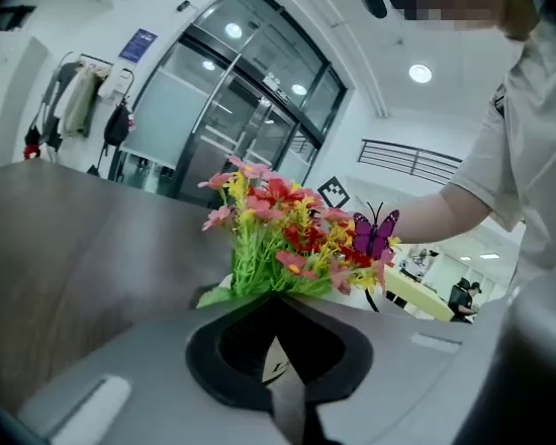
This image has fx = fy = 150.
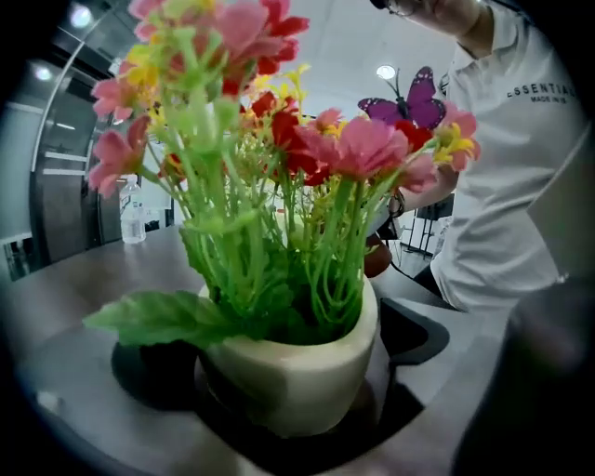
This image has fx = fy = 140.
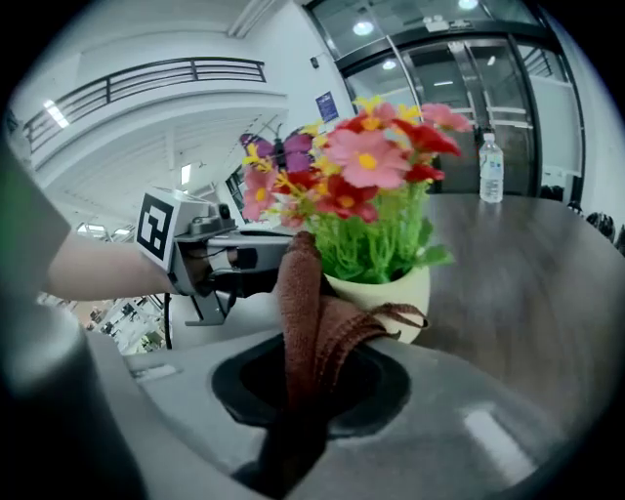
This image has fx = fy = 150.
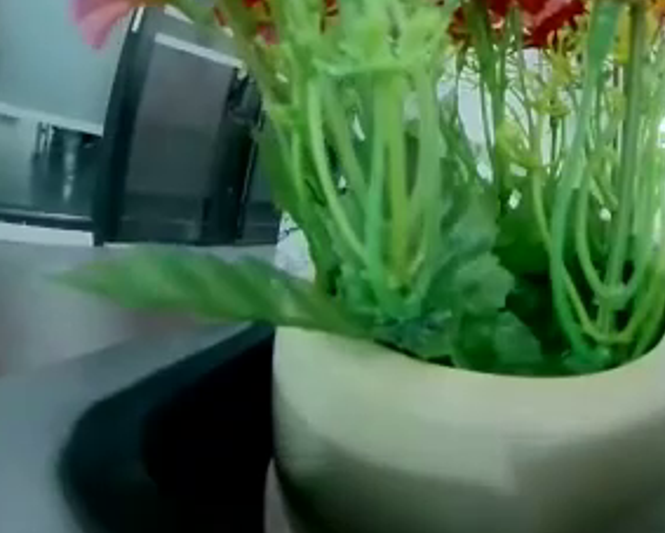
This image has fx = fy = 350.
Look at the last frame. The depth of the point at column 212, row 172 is two hundred fifty-two centimetres.
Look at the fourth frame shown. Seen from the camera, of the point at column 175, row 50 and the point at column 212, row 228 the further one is the point at column 212, row 228.
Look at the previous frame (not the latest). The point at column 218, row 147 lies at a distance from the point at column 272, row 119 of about one hundred seventy centimetres.
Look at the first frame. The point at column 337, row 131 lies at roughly three hundred eighteen centimetres from the camera.
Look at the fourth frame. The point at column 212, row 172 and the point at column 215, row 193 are fifteen centimetres apart.
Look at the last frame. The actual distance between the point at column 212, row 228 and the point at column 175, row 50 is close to one hundred nineteen centimetres.
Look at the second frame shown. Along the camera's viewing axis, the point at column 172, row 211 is two hundred thirty-five centimetres out.
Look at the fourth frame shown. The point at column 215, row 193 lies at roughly two hundred sixty centimetres from the camera.
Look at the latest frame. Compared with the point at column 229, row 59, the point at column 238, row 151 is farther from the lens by thirty-three centimetres.
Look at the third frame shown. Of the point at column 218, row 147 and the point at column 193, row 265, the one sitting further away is the point at column 218, row 147.
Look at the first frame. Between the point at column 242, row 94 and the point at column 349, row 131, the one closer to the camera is the point at column 242, row 94.
